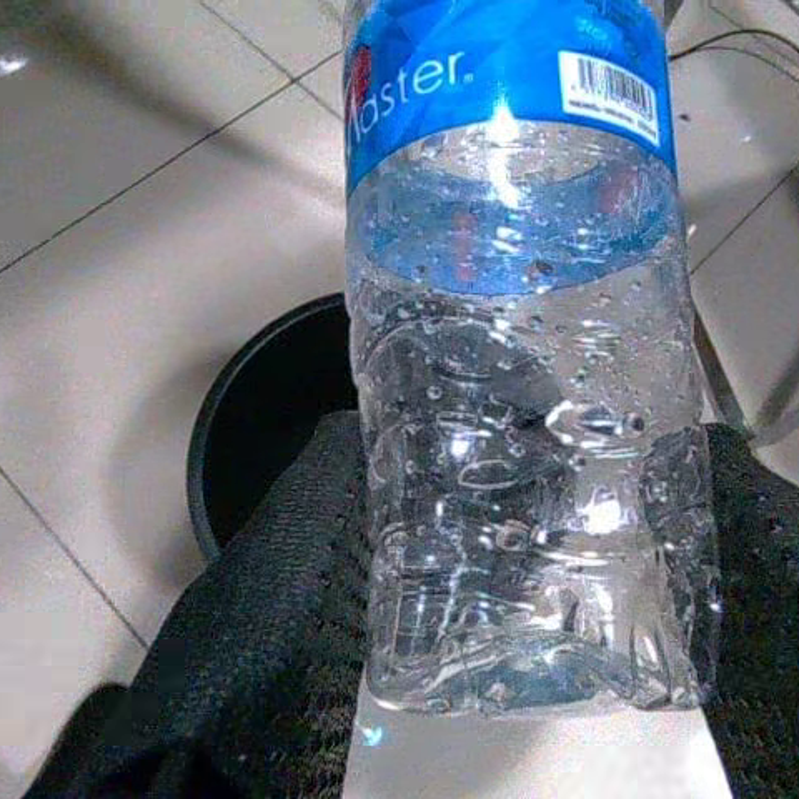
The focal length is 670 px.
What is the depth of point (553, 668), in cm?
7.7
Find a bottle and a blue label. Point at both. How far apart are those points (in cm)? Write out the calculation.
Bottle: pixel (546, 578), depth ≈ 7.8 cm
Blue label: pixel (431, 65), depth ≈ 8.2 cm
Gap across the image ≈ 6.3 cm
Depth gap = 8.2 − 7.8 = 0.4 cm
Total distance = √(gap across the image² + depth gap²) = √(6.3² + 0.4²) = 6.3 cm
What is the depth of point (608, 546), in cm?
7.8
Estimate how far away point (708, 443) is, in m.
0.089
